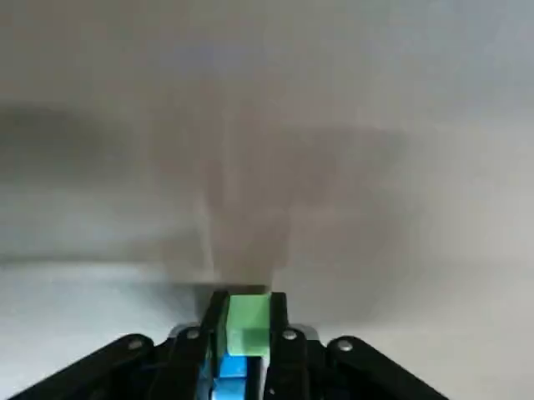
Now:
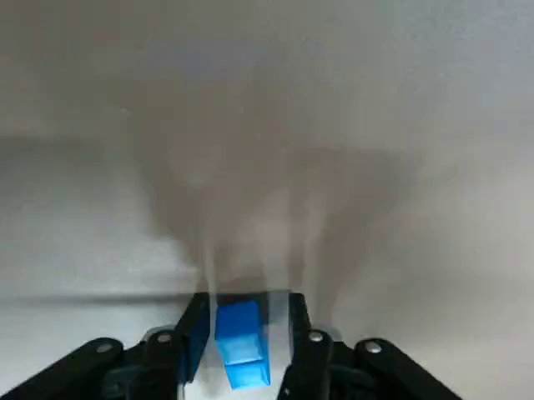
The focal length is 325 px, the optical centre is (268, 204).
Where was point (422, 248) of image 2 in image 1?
[382, 280]
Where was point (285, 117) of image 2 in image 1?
[255, 169]
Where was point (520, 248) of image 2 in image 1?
[472, 281]
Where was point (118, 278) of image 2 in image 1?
[105, 300]
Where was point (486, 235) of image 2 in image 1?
[441, 269]
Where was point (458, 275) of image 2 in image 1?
[416, 302]
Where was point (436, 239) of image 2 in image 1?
[395, 272]
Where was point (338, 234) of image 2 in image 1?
[304, 267]
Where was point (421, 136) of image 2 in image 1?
[379, 186]
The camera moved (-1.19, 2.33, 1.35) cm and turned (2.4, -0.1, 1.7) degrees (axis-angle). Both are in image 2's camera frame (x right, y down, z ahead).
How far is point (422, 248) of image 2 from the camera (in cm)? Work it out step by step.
In image 1: (382, 280)
Lens distortion: small
Corrected for the turn = (382, 280) rotated by (-2.4, 0.1, -1.7) degrees = (386, 291)
Disparity in y = 291 - 248 = 43 px
Pixels from centre = 291 - 204 = 87 px
Depth = (focal length * move down - pixels from centre * move ahead) / disparity = (325 * 2.33 - 87 * 1.35) / 43 = (757.25 - 117.45) / 43 = 639.8 / 43 = 14.9 cm
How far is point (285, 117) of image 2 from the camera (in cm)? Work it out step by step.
In image 1: (255, 169)
Lens distortion: small
Corrected for the turn = (255, 169) rotated by (-2.4, 0.1, -1.7) degrees = (255, 183)
Disparity in y = 183 - 117 = 66 px
Pixels from centre = 183 - 204 = -21 px
Depth = (focal length * move down - pixels from centre * move ahead) / disparity = (325 * 2.33 - (-21) * 1.35) / 66 = (757.25 - (-28.35)) / 66 = 785.6 / 66 = 11.9 cm
